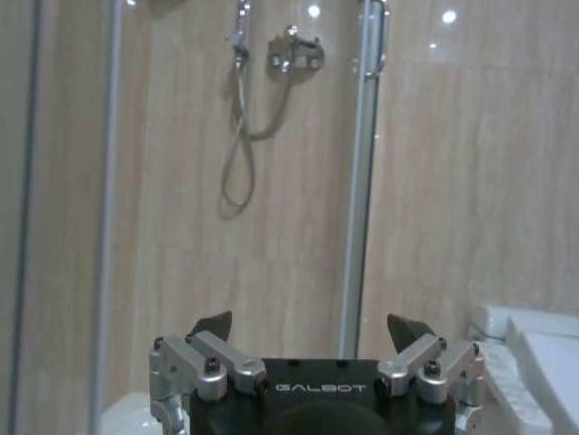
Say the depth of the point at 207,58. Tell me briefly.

The camera sees the point at 207,58 at a depth of 1202 mm.

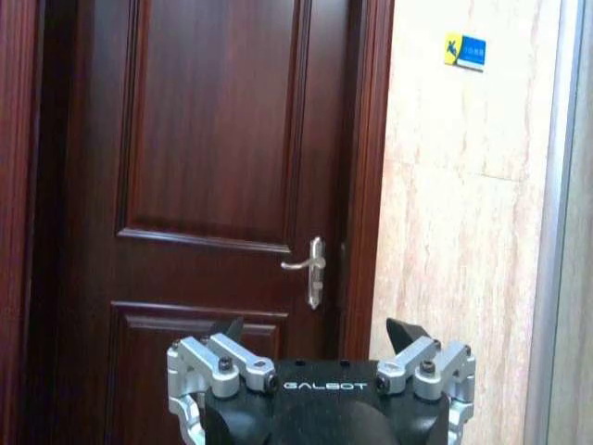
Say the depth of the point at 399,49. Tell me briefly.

The camera sees the point at 399,49 at a depth of 752 mm.

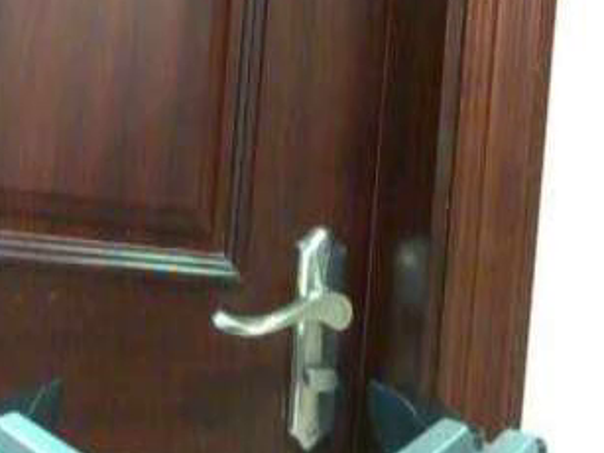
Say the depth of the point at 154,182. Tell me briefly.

The camera sees the point at 154,182 at a depth of 520 mm.

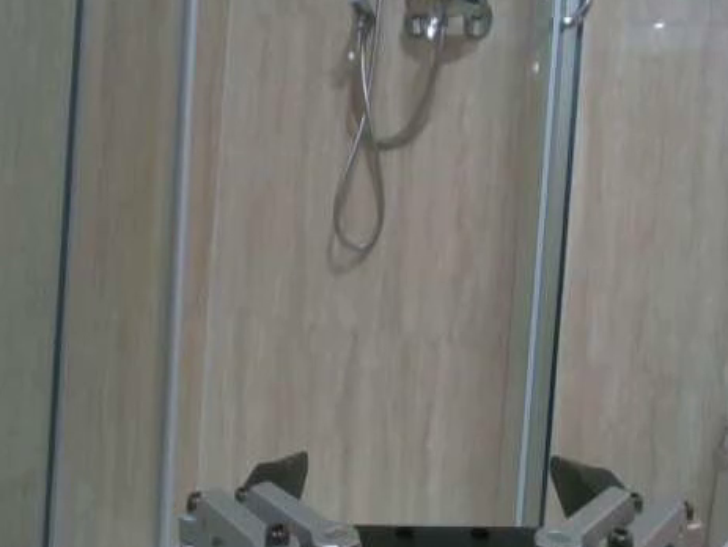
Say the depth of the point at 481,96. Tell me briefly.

The camera sees the point at 481,96 at a depth of 1162 mm.

